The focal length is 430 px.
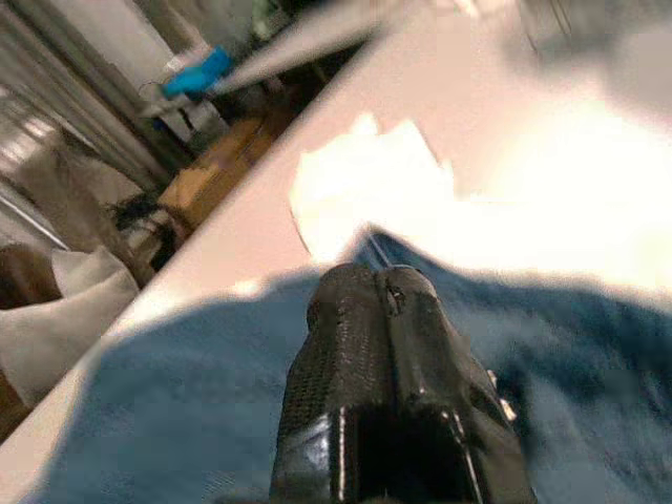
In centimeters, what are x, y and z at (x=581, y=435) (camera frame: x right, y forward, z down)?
(7.9, 13.5, 5.9)

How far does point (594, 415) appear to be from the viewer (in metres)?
0.138

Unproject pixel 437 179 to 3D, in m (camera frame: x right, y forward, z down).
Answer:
(0.085, 0.355, -0.062)

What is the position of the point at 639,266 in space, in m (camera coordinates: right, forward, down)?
(0.143, 0.196, 0.006)

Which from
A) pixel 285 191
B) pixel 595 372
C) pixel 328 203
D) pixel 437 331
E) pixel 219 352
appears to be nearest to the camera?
pixel 437 331

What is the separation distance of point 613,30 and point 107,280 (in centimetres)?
116.3

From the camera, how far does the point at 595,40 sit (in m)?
0.370

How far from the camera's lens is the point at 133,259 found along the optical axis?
3.818 feet

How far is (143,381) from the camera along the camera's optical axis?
0.602ft

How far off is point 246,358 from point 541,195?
22.1 cm

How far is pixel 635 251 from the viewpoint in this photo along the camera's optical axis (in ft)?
0.674

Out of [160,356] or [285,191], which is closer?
[160,356]

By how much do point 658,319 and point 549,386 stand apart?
0.046 m

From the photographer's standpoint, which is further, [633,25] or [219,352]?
[633,25]

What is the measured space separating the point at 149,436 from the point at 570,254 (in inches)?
8.60

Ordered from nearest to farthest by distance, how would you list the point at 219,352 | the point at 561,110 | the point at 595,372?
1. the point at 595,372
2. the point at 219,352
3. the point at 561,110

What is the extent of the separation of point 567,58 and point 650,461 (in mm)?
373

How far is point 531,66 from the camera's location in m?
0.408

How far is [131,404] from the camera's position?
176mm

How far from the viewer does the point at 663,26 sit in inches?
13.40

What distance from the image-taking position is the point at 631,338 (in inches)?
5.86

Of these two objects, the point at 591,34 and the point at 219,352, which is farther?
the point at 591,34

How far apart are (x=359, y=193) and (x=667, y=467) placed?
304 mm
